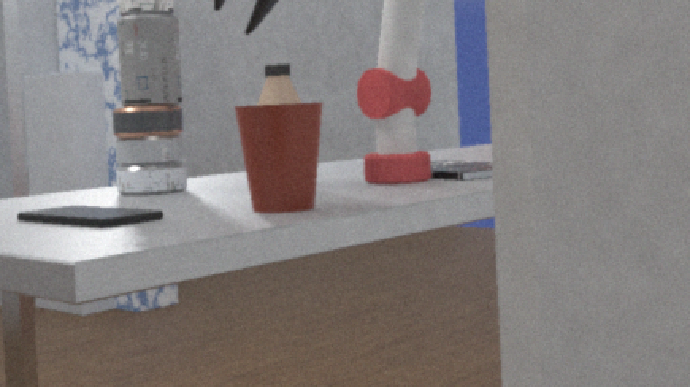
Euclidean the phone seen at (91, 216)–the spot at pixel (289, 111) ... 0.202 m
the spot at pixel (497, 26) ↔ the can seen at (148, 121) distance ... 0.801 m
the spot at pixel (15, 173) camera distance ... 2.375 m
